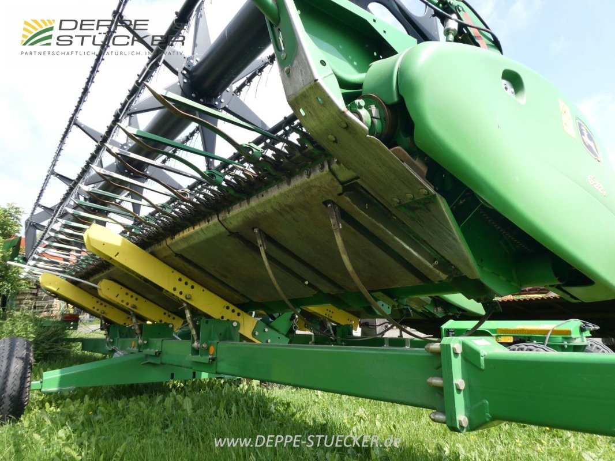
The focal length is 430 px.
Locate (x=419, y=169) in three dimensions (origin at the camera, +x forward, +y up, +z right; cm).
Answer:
(158, 23, 41)

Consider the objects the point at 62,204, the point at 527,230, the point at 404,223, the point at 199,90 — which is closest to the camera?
the point at 527,230

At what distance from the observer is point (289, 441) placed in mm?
2918

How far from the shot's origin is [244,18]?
120 inches

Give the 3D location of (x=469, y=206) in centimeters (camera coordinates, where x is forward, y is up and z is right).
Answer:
(179, 10, 68)

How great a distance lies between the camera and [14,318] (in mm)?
7637

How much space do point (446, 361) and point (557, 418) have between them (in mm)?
322

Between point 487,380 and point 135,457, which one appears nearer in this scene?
point 487,380

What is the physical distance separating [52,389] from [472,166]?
150 inches

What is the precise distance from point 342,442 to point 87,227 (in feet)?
9.39

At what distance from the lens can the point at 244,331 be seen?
3.54m

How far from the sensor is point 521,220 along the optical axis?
5.16ft

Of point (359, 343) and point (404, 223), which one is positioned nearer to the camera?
point (404, 223)

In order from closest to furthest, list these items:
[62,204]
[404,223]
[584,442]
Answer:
[404,223] < [584,442] < [62,204]

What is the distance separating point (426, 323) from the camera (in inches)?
282

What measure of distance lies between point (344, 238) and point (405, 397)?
3.19 feet

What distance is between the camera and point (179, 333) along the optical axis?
207 inches

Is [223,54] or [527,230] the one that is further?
[223,54]

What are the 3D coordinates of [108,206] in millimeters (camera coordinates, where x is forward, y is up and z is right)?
(4891, 280, -2274)

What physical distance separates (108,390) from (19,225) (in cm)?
931

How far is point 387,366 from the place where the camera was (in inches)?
61.2

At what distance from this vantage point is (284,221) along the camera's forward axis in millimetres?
2371

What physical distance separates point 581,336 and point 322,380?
309 cm
